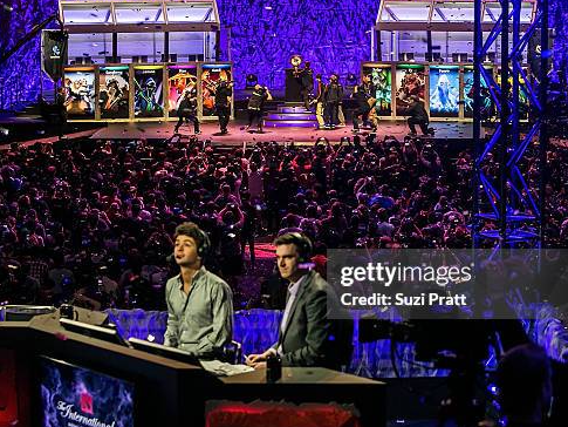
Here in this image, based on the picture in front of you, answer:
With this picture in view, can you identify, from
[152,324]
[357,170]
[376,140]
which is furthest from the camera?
[376,140]

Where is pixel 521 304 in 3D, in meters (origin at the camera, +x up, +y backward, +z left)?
(-0.81, -9.53, -2.13)

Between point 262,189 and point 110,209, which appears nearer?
point 110,209

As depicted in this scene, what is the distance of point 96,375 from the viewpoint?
596 cm

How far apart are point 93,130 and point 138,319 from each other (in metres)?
15.6

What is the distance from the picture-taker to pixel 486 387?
26.3 feet

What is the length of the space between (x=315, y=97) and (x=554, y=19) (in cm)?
840

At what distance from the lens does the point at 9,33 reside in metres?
29.6

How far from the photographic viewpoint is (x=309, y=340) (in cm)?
637

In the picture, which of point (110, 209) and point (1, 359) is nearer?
point (1, 359)

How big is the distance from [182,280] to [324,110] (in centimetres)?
1768

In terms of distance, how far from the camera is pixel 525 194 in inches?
411

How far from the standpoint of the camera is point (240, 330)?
911cm

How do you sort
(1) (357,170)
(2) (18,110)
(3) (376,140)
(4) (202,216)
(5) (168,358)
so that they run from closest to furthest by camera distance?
1. (5) (168,358)
2. (4) (202,216)
3. (1) (357,170)
4. (3) (376,140)
5. (2) (18,110)

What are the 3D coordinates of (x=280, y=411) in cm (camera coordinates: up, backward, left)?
(-104, -559, 2)

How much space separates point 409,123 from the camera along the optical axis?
73.9ft

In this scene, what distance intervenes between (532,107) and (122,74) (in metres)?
16.4

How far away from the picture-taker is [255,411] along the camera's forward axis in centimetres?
560

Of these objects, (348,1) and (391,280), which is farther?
(348,1)

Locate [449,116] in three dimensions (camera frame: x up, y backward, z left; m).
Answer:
(2.35, -25.79, -4.02)

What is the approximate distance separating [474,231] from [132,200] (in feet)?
17.8

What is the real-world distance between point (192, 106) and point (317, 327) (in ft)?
62.5

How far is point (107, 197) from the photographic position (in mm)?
14709
